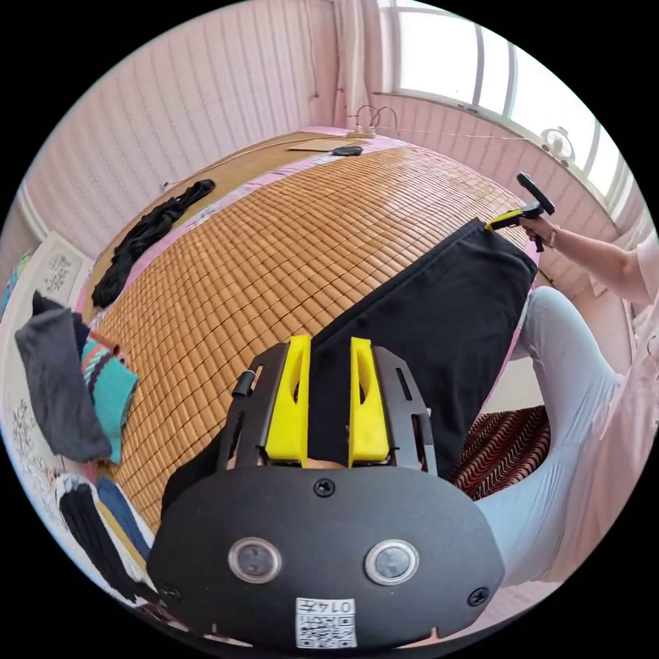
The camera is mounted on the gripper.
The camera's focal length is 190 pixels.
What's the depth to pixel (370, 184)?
Around 58.3 centimeters.
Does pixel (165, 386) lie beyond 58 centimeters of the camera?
No.
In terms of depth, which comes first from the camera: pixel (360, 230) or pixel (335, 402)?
Pixel (335, 402).
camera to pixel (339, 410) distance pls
Around 29.1 centimeters.
